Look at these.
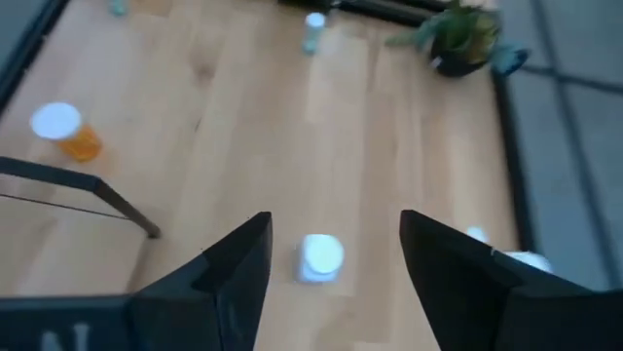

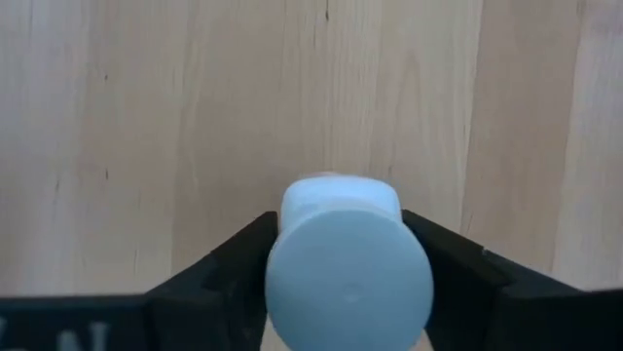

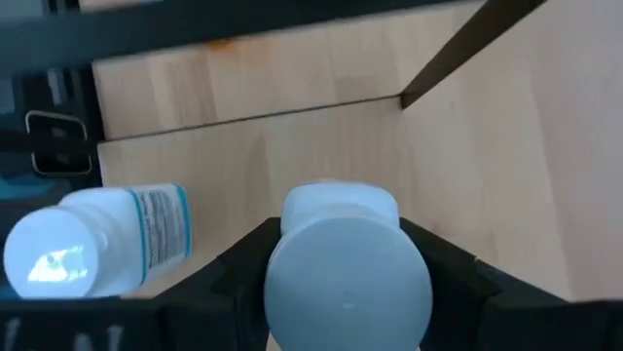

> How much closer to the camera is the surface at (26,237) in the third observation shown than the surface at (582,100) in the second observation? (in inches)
1.2 inches
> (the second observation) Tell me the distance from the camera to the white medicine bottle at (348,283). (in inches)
2.7 inches
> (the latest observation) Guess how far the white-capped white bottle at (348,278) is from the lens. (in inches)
2.8 inches
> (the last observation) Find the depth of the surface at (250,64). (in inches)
9.6 inches
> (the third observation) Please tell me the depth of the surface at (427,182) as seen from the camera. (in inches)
9.3 inches
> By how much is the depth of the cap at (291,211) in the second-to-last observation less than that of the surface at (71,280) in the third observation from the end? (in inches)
8.4 inches
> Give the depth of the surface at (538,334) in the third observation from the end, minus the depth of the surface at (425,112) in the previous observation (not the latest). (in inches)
-4.0 inches
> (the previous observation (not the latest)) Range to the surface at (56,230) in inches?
6.1 inches
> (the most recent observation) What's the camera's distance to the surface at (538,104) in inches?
9.0 inches
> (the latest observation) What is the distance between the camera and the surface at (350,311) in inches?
2.8 inches
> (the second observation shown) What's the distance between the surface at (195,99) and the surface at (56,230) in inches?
3.7 inches
